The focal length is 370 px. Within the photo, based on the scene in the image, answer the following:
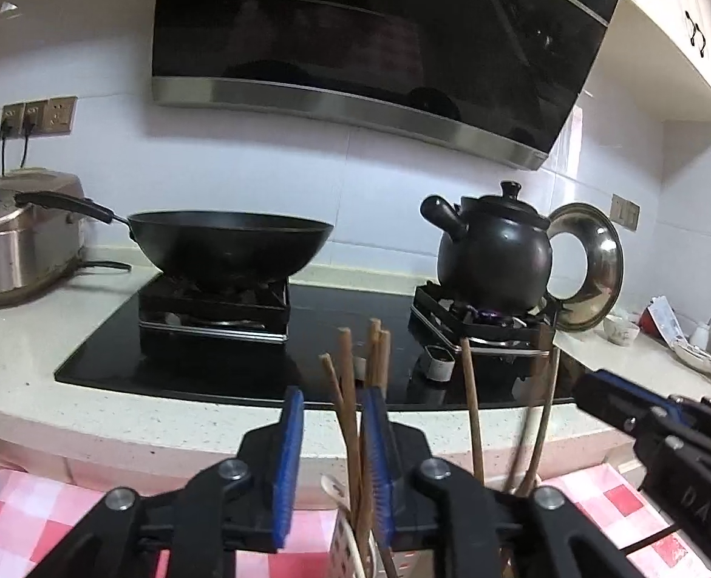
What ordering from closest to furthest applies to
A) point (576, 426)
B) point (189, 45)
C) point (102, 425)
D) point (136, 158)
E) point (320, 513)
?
point (102, 425) → point (320, 513) → point (576, 426) → point (189, 45) → point (136, 158)

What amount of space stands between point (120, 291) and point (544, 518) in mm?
696

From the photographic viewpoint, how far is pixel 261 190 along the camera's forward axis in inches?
31.38

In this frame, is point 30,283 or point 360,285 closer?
point 30,283

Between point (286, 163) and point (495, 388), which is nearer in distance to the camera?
point (495, 388)

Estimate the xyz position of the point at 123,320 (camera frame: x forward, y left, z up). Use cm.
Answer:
(45.8, 32.8, -4.1)

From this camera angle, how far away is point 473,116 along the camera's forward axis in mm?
727

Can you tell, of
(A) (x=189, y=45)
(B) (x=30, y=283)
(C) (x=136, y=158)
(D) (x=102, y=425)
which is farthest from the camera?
(C) (x=136, y=158)

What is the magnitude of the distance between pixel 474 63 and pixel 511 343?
1.803 ft

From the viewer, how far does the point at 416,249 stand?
0.917 m

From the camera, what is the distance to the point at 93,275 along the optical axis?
643 mm

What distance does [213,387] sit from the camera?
35.9cm

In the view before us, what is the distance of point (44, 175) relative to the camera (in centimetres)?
49.8

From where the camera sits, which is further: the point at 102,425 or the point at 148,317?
the point at 148,317

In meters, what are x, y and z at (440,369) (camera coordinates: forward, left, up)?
(0.438, -0.103, -0.096)

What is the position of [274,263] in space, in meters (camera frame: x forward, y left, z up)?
(0.473, 0.103, 0.033)

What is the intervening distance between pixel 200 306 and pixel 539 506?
47.9cm

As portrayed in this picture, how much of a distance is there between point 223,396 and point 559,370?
20.72 inches

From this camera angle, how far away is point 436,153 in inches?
33.83

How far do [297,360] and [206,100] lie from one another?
1.823 feet

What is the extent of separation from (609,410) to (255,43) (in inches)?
28.84

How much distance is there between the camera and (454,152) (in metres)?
0.868

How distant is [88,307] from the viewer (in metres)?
0.489
